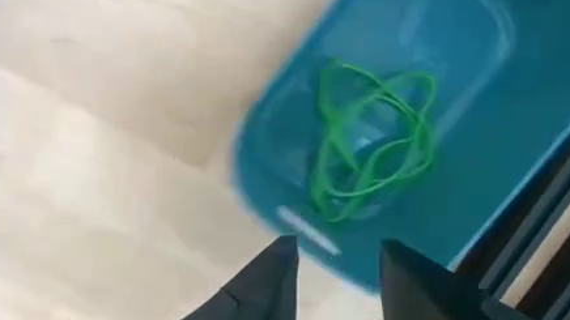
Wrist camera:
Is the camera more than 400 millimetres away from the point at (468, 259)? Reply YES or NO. NO.
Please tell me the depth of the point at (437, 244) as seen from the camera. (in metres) 0.178 metres.
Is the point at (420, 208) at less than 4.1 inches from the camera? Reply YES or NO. NO.
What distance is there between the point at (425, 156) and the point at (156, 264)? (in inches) 5.7 inches.
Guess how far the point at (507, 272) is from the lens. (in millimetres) 225 millimetres.
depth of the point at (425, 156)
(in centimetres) 21.0 centimetres.
